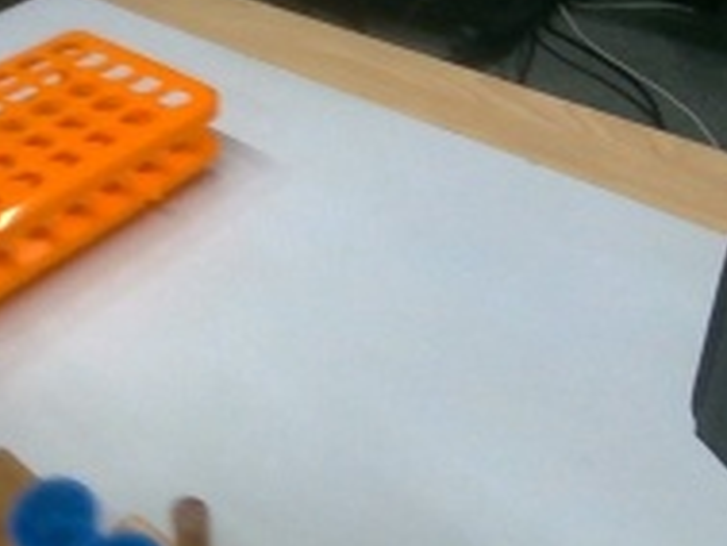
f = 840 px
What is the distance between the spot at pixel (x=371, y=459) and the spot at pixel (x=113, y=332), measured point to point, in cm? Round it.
12
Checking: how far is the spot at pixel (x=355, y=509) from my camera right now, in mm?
294
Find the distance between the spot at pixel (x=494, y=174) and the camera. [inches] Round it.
17
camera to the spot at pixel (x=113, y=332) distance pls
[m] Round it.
0.35
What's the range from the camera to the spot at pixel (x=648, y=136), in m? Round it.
0.50
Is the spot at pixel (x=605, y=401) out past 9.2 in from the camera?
yes
